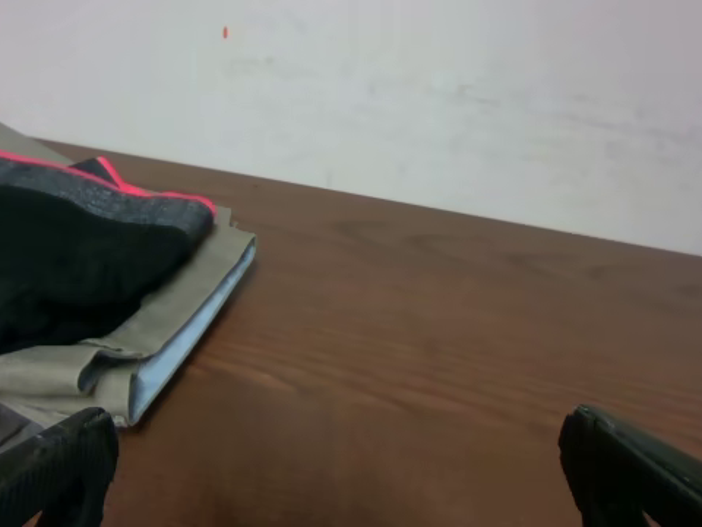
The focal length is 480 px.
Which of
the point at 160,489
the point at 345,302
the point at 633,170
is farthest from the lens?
the point at 633,170

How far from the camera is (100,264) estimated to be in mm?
291

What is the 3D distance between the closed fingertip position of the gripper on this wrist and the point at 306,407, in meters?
0.224

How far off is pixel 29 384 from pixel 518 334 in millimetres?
355

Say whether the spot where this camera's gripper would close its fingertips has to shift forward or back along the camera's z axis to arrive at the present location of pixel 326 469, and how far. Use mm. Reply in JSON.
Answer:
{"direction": "forward", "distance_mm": 178}

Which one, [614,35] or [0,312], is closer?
[0,312]

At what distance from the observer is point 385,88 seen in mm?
546

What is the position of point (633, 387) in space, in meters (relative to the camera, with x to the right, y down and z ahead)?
(0.225, 0.098, 0.379)

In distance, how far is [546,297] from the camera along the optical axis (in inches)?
18.68

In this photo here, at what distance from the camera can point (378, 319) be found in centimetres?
40.1

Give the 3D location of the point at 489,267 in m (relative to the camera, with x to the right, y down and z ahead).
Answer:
(0.147, 0.004, 0.509)

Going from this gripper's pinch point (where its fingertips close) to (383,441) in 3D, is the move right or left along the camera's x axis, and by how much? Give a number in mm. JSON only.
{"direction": "right", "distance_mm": 23}

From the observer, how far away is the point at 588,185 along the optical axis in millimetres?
587

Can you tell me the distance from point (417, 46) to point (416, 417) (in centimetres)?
39.9

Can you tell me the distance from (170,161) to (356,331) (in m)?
0.379

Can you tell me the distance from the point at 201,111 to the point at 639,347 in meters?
0.537

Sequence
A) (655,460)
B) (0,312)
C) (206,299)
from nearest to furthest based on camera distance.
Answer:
1. (655,460)
2. (0,312)
3. (206,299)

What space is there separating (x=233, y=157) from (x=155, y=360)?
374 mm

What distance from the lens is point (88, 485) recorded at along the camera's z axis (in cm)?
8.4

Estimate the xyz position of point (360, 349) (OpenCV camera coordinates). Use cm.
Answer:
(0.7, 6.6, 36.7)

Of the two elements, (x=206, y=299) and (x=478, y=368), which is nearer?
(x=206, y=299)

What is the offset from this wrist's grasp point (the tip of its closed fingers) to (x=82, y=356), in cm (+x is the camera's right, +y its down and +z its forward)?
(-12.9, 1.2, 13.5)

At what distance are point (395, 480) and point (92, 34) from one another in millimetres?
579

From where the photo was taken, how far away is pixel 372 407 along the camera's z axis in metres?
0.318

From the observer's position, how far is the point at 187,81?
22.11 inches

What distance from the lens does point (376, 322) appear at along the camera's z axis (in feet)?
1.301
